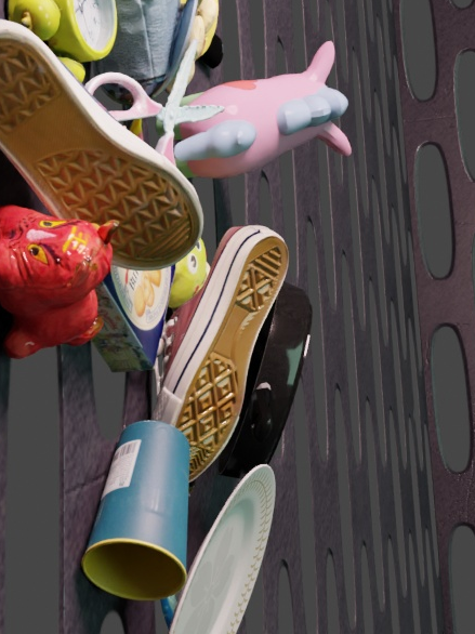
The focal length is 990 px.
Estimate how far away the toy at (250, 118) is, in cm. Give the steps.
Edge pixels: (178, 130), (347, 98)
Real size parallel to the image plane ≈ 17.3 cm
Size in pixels = √((347 - 178)² + (130 - 98)²) = 172 px
Depth = focal length × real size / size in pixels = 990 × 17.3 / 172 = 99.6 cm
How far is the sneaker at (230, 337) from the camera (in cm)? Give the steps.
Edge pixels: (272, 230), (189, 480)
Real size parallel to the image plane ≈ 23.4 cm
Size in pixels = √((272 - 189)² + (480 - 230)²) = 263 px
Depth = focal length × real size / size in pixels = 990 × 23.4 / 263 = 88.1 cm
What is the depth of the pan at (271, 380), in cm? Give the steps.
Edge pixels: (296, 286), (240, 477)
Real size parallel to the image plane ≈ 18.5 cm
Size in pixels = √((296 - 240)² + (477 - 286)²) = 199 px
Depth = focal length × real size / size in pixels = 990 × 18.5 / 199 = 92.0 cm
